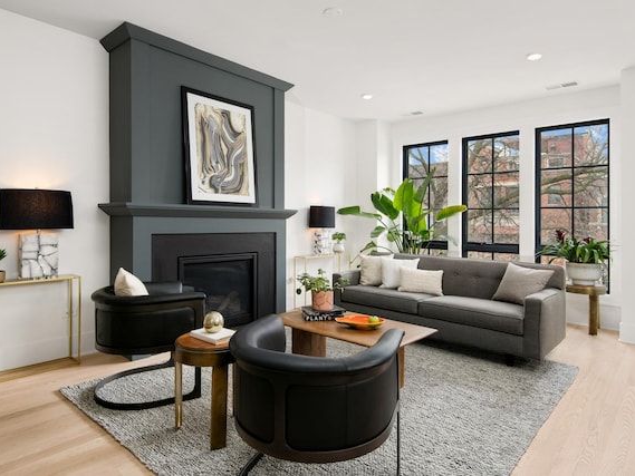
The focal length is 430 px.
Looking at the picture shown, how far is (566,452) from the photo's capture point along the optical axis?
2.22m

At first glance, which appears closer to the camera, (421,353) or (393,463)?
(393,463)

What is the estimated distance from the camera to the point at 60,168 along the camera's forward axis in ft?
11.0

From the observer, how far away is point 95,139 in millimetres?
3557

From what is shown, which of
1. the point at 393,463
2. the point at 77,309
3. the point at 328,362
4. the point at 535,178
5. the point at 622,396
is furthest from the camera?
the point at 535,178

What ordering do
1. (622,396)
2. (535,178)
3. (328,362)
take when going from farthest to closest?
(535,178)
(622,396)
(328,362)

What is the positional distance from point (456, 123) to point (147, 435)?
5297 millimetres

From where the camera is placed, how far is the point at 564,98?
5088 mm

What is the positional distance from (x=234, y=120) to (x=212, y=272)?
149cm

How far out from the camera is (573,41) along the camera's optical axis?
3663 millimetres

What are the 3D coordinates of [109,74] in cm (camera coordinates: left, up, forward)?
(178, 140, 363)

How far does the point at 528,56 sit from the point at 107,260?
4.14 metres

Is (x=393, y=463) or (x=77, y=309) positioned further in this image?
(x=77, y=309)

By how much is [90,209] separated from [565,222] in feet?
16.7

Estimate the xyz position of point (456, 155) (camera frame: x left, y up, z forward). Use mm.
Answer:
(-1891, 1123, 5943)

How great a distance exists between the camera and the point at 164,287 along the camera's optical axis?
130 inches

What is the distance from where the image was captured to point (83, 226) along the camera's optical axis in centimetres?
348

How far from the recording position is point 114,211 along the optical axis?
348 cm

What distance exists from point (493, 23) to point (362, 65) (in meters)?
1.24

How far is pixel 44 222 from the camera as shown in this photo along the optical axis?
3.01m

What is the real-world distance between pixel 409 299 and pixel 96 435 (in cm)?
277

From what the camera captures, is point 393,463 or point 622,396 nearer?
point 393,463

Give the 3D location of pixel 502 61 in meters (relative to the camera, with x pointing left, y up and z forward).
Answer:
(-1.73, 1.65, 4.11)
